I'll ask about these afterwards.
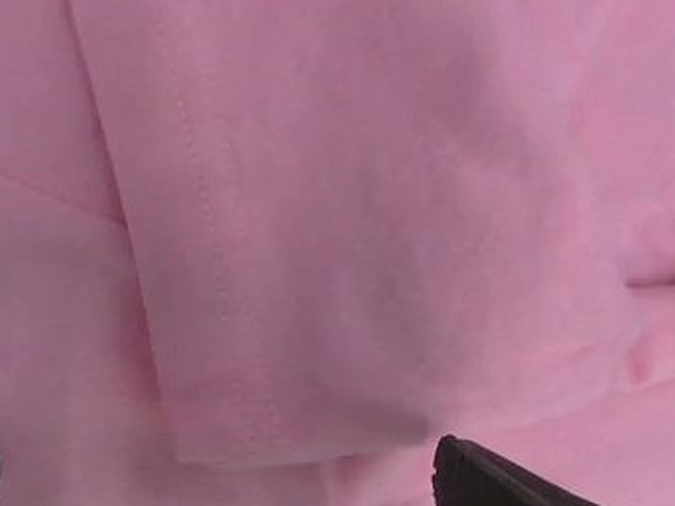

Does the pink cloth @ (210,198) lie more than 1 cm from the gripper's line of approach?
Yes
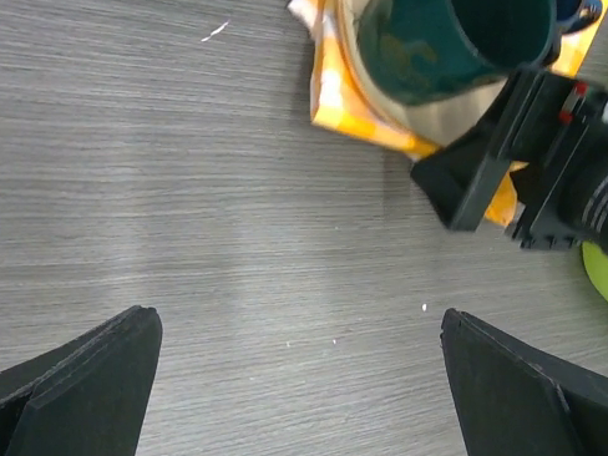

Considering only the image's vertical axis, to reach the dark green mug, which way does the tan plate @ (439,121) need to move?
up
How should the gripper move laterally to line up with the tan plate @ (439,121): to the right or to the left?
right
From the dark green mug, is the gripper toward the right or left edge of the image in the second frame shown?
left
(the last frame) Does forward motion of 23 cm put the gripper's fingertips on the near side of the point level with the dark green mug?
No
